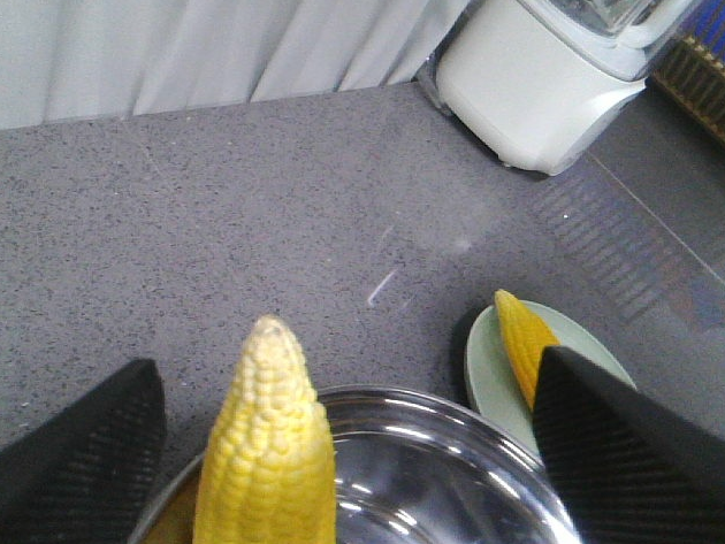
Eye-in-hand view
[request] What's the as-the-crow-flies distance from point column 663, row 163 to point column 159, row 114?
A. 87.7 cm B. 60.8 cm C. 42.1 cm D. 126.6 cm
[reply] A.
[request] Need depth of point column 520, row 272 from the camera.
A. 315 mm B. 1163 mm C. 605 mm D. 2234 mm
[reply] C.
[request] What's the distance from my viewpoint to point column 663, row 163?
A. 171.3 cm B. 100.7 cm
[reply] B.
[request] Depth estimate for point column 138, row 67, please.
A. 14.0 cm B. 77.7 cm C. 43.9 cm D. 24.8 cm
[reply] C.
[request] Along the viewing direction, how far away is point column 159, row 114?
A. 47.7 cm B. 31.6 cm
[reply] A.
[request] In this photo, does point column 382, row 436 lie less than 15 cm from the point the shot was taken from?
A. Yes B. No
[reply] B.
